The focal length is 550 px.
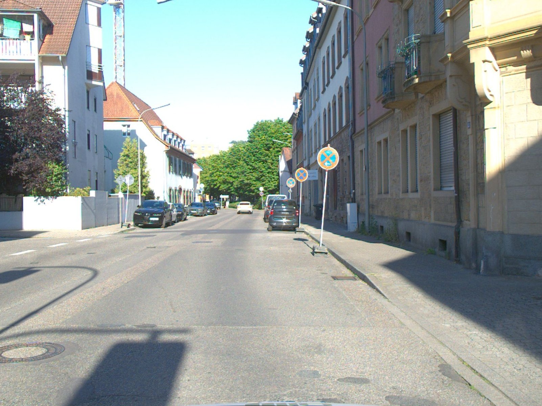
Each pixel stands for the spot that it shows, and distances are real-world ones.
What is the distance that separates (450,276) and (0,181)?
24.3 metres

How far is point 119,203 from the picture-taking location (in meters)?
36.6

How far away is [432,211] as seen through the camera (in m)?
14.0

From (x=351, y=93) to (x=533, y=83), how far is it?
52.1 feet

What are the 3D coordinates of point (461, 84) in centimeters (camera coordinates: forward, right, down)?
(1101, 382, -226)

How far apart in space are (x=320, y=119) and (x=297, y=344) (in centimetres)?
3175

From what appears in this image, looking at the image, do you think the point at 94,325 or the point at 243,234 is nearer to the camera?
the point at 94,325

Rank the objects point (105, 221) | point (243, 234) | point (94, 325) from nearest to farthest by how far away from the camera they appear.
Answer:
point (94, 325)
point (243, 234)
point (105, 221)

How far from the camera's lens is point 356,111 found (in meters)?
24.8

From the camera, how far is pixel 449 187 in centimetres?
1345

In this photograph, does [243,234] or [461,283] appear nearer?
[461,283]

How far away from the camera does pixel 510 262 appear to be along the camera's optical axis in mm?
10031

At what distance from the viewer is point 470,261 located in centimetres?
1147

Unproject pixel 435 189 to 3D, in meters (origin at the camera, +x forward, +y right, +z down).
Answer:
(13.85, 4.15, -0.32)

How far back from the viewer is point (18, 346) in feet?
21.6

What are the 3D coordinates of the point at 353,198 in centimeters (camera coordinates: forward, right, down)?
(2543, 382, -22)

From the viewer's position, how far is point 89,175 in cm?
3780

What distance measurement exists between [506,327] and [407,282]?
318 centimetres

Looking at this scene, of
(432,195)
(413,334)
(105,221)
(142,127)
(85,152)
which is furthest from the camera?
(142,127)

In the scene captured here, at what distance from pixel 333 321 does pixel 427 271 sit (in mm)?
4351

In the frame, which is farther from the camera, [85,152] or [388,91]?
[85,152]

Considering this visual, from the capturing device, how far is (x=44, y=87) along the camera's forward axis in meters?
31.5

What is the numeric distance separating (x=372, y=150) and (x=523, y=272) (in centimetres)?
1196
